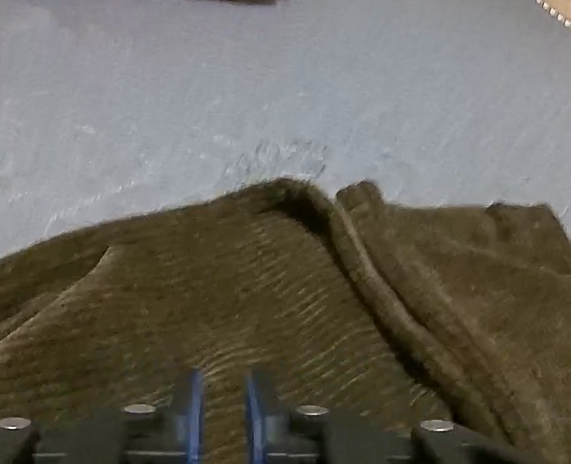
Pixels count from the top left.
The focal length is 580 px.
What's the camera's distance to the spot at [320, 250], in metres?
roughly 0.38 metres
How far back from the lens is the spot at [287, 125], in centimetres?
roughly 53 centimetres
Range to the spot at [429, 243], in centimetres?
roughly 40 centimetres
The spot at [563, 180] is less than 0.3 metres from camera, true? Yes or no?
no
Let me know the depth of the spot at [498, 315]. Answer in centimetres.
roughly 35 centimetres
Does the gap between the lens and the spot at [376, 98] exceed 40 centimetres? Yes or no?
yes
